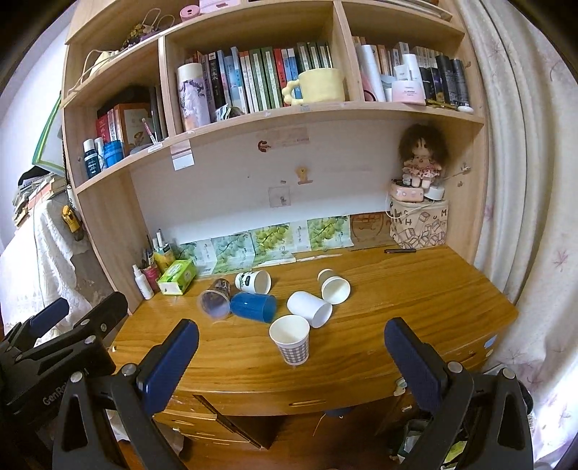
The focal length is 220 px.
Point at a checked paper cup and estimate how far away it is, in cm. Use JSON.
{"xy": [292, 340], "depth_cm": 37.6}
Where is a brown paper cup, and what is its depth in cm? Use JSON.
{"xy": [334, 286], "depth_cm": 52.7}
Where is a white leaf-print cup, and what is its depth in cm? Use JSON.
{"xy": [253, 282], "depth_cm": 57.1}
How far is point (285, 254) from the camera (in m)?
0.80
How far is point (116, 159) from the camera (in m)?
0.45
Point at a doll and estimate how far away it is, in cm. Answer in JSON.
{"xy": [422, 164], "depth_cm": 58.7}
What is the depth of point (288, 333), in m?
0.39
